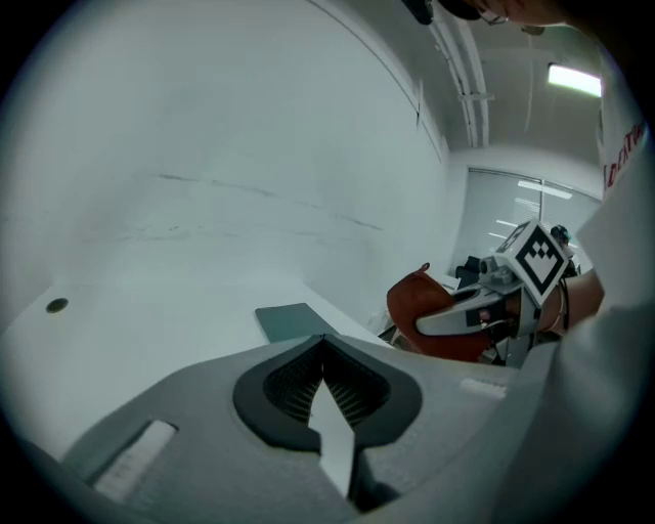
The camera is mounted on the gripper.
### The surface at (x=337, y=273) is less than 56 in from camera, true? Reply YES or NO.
YES

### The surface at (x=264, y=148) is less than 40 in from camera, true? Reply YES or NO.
YES

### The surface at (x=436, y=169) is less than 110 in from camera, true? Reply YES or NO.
YES

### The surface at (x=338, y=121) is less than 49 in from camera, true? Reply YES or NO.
YES

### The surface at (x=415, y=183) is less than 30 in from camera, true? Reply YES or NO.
NO

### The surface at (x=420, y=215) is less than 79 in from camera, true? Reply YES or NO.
YES

